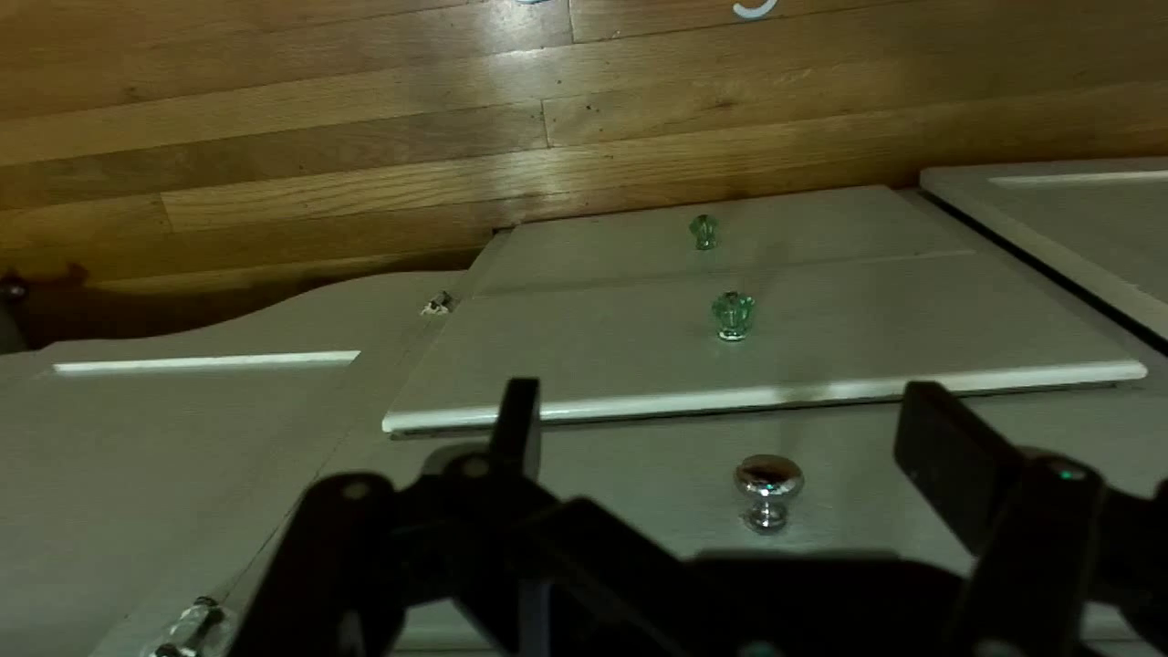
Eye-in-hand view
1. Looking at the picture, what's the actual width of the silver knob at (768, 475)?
About 2.5 cm
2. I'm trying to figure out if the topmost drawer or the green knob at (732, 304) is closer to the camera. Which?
The green knob
